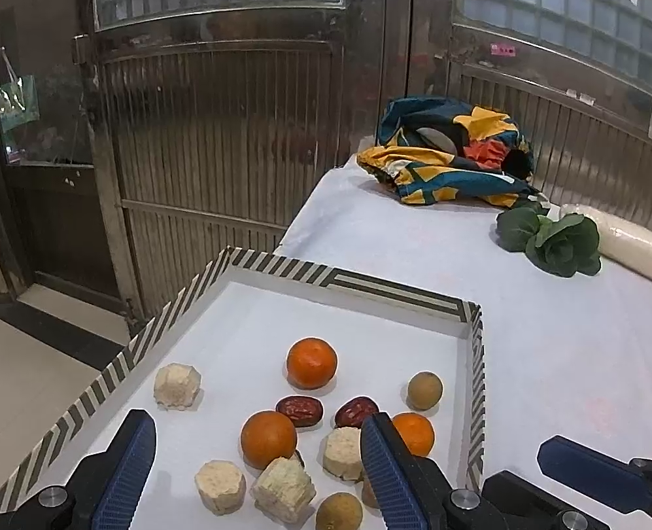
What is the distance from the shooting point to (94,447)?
0.20 m

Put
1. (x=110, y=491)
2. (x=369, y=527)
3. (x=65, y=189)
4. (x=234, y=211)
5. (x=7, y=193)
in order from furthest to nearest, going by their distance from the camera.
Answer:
(x=7, y=193), (x=65, y=189), (x=234, y=211), (x=369, y=527), (x=110, y=491)

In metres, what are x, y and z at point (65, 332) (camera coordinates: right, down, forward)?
(-1.042, 0.249, 1.364)

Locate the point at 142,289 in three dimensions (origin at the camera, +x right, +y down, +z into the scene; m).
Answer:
(-0.598, 0.071, 1.228)

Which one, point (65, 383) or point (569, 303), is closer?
point (569, 303)

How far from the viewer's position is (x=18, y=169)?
1287 millimetres

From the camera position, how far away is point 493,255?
472 mm

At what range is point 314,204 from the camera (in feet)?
1.89

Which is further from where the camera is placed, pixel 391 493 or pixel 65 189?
pixel 65 189

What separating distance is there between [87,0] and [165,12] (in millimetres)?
258

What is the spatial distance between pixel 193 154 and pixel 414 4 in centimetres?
61.4

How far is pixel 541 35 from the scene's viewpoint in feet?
1.88

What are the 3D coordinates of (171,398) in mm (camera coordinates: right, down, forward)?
(-96, 83, 231)

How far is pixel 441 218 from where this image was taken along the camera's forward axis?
54.6 centimetres

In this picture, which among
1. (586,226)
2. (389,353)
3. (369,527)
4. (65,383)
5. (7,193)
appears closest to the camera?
(369,527)

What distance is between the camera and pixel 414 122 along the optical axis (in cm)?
67.7

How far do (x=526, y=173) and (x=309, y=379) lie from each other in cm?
59.6

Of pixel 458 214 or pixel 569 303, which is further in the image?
pixel 458 214

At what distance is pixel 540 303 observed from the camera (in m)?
0.40

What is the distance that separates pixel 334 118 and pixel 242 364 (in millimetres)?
633

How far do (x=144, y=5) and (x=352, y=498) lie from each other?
1036mm

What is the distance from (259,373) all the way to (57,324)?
1.55 meters

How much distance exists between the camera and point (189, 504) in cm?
18.1
